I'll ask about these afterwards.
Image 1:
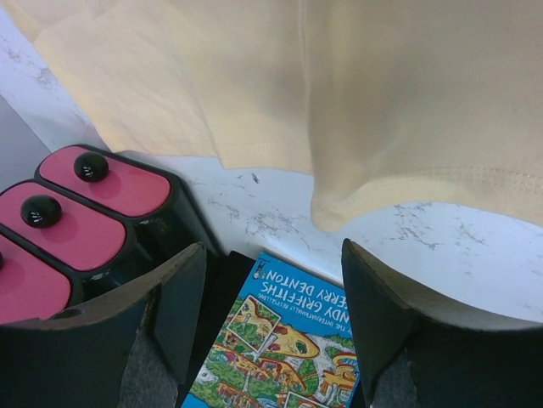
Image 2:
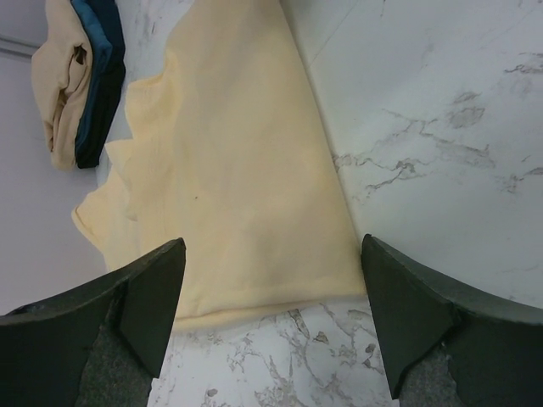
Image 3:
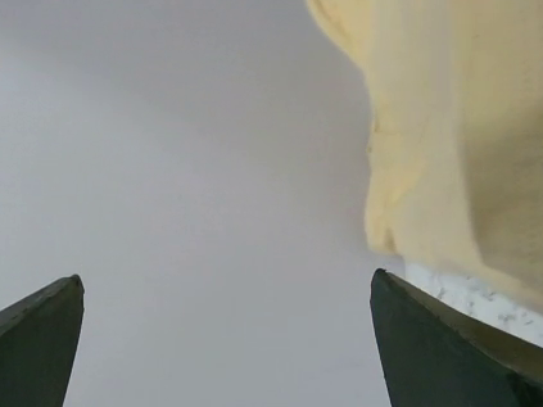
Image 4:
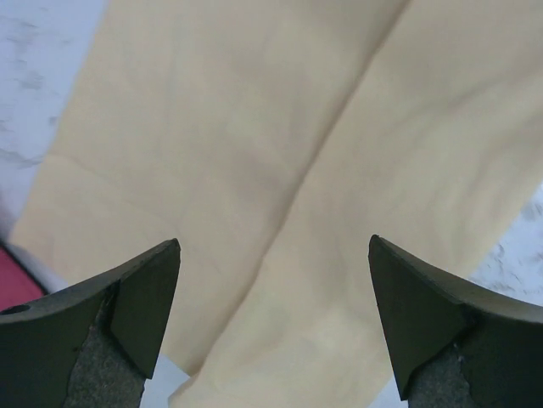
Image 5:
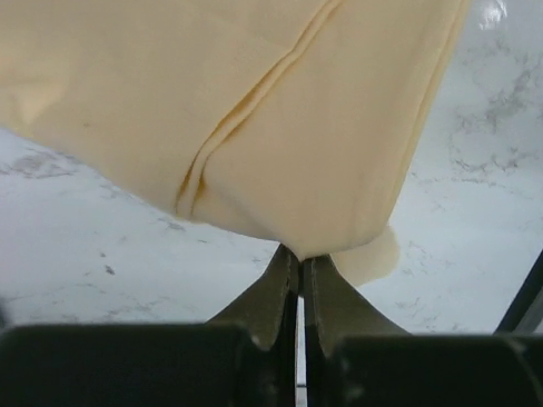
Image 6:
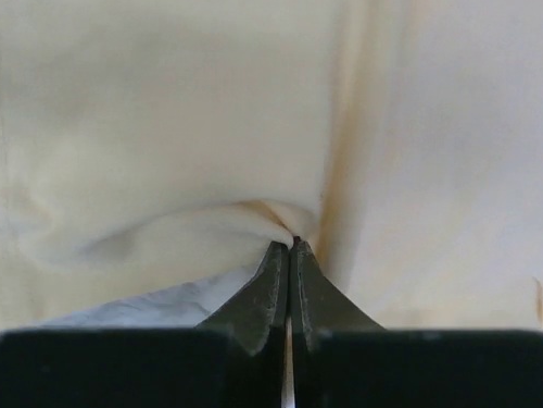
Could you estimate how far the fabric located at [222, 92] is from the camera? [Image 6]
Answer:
around 13.9 cm
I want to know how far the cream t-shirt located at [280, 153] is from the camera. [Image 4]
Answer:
around 27.0 cm
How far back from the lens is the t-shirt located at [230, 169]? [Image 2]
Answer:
around 21.4 cm
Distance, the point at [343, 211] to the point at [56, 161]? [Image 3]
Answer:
around 26.0 cm
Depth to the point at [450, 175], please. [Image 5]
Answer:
around 28.0 cm
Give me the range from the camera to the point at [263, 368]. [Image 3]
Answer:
around 41.5 cm
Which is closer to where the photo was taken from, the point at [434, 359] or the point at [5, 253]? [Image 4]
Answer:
the point at [434, 359]
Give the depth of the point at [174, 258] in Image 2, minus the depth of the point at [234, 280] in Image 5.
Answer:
-20.4 cm
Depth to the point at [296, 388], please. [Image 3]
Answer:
around 41.2 cm
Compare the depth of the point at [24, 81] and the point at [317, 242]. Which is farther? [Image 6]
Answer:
the point at [317, 242]
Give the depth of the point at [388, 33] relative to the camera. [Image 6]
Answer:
around 14.9 cm
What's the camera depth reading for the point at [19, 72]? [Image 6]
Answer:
around 11.8 cm
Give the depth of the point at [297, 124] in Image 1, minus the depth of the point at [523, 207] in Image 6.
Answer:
-4.8 cm
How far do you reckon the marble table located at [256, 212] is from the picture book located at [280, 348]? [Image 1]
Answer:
around 12.7 cm
